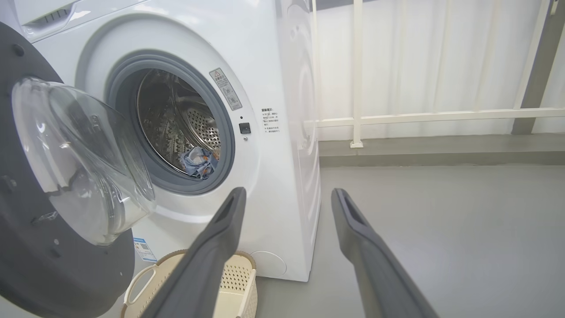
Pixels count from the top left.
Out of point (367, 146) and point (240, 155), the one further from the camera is point (367, 146).
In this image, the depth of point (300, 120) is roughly 51.2 cm.
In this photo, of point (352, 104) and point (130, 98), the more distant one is point (352, 104).
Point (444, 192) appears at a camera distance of 94.9 cm.
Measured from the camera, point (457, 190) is 94.8 cm away.
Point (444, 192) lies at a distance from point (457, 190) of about 6.0 cm.
